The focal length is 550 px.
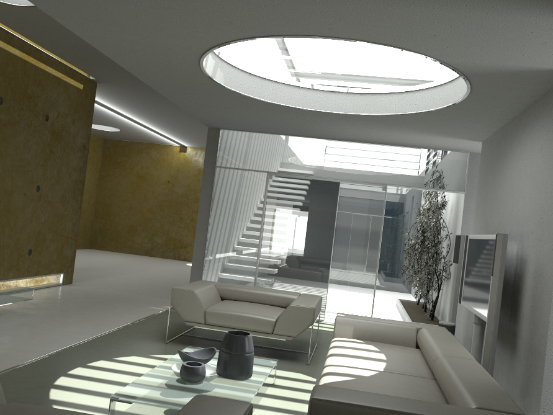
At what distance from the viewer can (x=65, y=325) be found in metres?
5.88

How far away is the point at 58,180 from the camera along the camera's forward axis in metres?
8.25

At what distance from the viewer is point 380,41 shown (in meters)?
3.90

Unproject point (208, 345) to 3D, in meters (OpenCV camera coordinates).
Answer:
(-0.71, 1.44, 5.74)

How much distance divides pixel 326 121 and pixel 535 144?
2.78 m

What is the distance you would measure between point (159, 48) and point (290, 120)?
2.71m

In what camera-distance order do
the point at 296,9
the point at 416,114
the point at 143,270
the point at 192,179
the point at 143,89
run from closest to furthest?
the point at 296,9
the point at 416,114
the point at 143,89
the point at 143,270
the point at 192,179

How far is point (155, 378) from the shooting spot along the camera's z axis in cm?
372

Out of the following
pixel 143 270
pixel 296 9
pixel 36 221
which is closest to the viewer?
pixel 296 9

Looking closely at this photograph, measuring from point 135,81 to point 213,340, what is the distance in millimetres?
4598

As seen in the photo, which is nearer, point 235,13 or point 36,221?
point 235,13

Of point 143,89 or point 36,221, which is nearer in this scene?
point 36,221

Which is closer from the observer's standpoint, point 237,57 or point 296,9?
point 296,9

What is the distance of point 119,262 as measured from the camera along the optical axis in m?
13.3

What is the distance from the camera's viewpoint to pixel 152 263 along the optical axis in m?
14.1

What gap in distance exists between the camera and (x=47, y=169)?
313 inches

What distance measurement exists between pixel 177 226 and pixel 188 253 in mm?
838

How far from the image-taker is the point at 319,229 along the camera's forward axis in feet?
26.6

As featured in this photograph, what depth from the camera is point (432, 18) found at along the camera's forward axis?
3384 mm

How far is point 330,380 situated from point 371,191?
16.3ft

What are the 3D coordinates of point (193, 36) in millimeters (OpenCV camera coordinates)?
(-644, -1321, 4295)

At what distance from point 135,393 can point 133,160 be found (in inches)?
533

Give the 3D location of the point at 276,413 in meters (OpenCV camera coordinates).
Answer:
(0.00, 1.46, 3.88)
